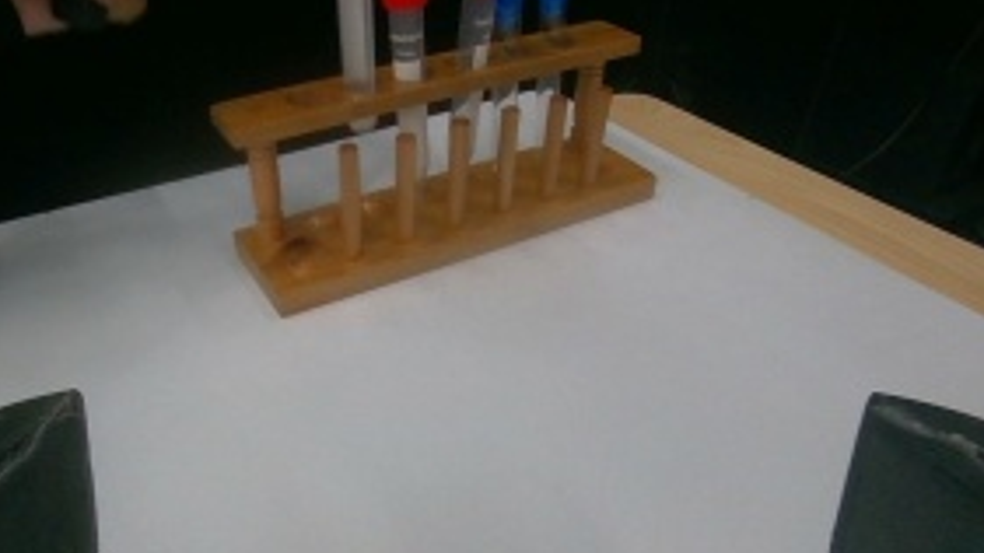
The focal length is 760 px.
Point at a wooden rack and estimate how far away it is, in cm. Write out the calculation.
Location: (330, 250)
Edge pixels: (424, 81), (465, 258)
Size in the image = √((465 − 424)² + (258 − 81)²) = 182 px
Actual size ≈ 9.1 cm
Depth = focal length × actual size / size in the image = 760 × 9.1 / 182 = 38.0 cm
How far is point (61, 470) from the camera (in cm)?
8.1
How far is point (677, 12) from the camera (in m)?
1.363
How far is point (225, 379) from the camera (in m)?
0.343
